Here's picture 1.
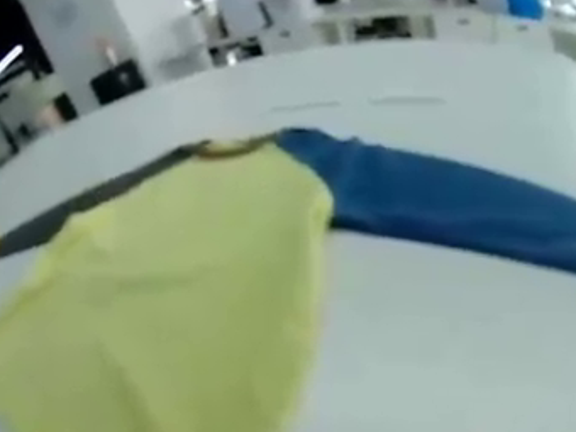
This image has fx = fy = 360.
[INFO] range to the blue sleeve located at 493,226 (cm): 24.1
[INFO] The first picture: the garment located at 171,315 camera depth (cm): 23.7
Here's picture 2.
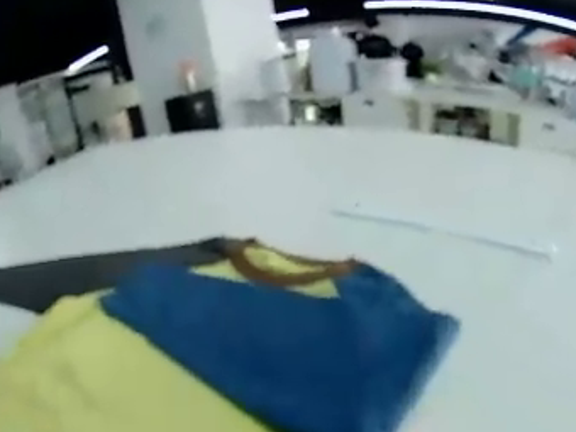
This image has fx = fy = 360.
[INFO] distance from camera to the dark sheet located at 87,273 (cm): 39.0
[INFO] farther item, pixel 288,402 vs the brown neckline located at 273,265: brown neckline located at 273,265
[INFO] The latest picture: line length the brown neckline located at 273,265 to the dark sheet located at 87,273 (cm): 24.0
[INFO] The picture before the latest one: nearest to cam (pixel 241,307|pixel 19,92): pixel 241,307
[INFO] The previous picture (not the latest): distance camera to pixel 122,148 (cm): 66.4
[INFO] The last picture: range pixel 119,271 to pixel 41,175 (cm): 132.2
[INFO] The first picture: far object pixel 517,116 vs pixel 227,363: pixel 517,116
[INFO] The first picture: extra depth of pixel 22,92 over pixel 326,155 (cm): 377.7
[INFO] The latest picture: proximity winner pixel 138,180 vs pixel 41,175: pixel 138,180
